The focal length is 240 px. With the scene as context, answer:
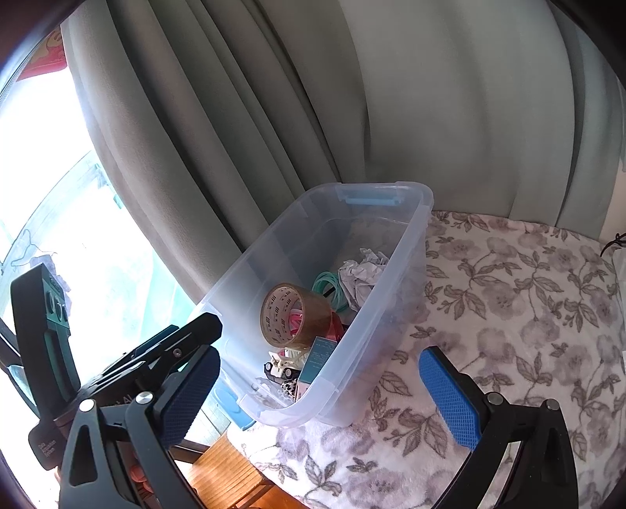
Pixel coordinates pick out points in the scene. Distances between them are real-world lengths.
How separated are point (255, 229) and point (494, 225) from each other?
0.43 metres

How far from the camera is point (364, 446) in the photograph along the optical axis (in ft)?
0.74

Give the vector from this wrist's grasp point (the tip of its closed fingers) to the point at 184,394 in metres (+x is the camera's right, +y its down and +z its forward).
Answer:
(-0.050, 0.007, -0.059)

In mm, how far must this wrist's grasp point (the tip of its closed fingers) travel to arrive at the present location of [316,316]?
169

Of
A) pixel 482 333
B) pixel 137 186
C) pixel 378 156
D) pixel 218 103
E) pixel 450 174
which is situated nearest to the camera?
pixel 137 186

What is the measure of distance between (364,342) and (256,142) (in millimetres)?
385

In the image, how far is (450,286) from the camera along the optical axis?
32.9 cm

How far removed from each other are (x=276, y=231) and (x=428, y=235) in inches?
11.03

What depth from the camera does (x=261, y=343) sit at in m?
0.37

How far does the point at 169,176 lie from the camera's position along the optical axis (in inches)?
9.14

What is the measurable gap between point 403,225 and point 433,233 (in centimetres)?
15.4

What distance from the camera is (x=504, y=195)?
0.31 metres

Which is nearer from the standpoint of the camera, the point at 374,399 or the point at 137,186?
the point at 137,186

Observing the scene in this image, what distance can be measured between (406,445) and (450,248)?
324 mm

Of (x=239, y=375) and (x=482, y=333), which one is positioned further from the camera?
(x=482, y=333)

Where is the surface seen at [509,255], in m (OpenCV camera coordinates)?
(0.325, -0.033, 0.308)

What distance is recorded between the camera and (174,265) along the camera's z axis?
285 millimetres

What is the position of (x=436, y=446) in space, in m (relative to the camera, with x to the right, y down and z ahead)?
(0.132, 0.189, 0.191)

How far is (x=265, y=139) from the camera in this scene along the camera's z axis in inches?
15.88

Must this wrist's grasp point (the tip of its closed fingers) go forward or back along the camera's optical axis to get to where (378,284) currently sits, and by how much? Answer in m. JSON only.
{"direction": "forward", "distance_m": 0.058}

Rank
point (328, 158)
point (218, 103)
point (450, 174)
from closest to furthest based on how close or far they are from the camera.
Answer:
point (218, 103), point (450, 174), point (328, 158)

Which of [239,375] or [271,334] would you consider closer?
[239,375]

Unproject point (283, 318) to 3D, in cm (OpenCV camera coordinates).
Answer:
(-5.0, 6.3, 34.8)

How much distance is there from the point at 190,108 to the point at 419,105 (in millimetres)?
346

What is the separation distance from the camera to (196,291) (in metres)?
0.32

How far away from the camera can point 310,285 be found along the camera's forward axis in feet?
1.47

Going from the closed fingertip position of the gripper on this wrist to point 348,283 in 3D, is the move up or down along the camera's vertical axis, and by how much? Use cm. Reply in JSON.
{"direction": "up", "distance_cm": 2.6}
